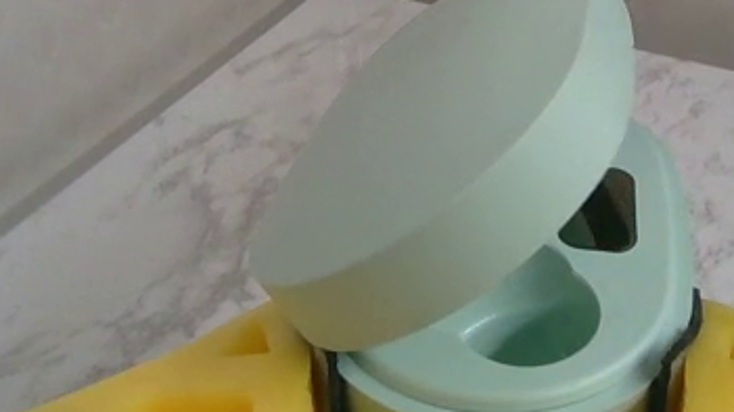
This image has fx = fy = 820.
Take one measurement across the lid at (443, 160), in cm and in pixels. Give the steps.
Physical span ≈ 4.6 cm
Edge pixels: (278, 298), (625, 9)
Span in pixels = √((625 − 278)² + (298 − 9)²) = 452 px
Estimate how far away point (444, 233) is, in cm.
6.8
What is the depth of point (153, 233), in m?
0.56
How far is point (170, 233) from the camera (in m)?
0.56
